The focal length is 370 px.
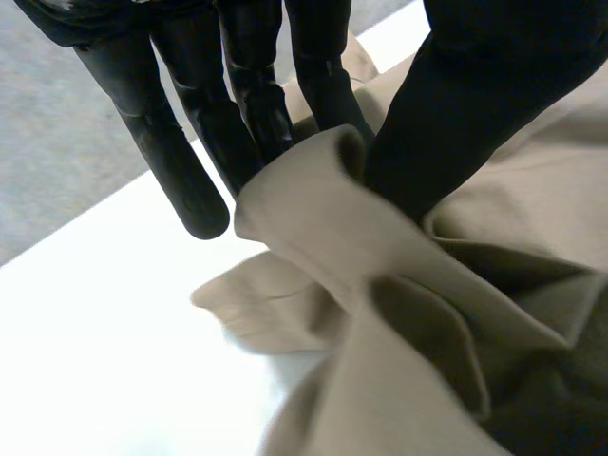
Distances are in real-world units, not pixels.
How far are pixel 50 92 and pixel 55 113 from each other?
0.029m

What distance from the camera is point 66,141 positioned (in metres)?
0.558

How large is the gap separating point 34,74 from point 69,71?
0.141 ft

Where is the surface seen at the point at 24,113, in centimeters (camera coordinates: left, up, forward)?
(39.8, 16.7, 52.4)

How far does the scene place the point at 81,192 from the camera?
1.958 feet

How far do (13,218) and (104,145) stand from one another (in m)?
0.182

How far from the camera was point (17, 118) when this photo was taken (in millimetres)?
523

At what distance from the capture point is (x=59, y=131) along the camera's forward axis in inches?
21.62

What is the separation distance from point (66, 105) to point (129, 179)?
13.5cm

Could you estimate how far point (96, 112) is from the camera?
55.6cm

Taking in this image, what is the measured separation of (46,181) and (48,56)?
0.599 ft

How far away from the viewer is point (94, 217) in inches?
22.97

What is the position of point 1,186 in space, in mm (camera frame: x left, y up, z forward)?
(453, 67, 552)

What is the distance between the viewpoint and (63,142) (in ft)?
1.825

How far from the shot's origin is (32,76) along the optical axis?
0.509 meters

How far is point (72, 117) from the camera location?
1.797 feet

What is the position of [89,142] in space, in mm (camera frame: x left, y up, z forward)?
(331, 136, 570)
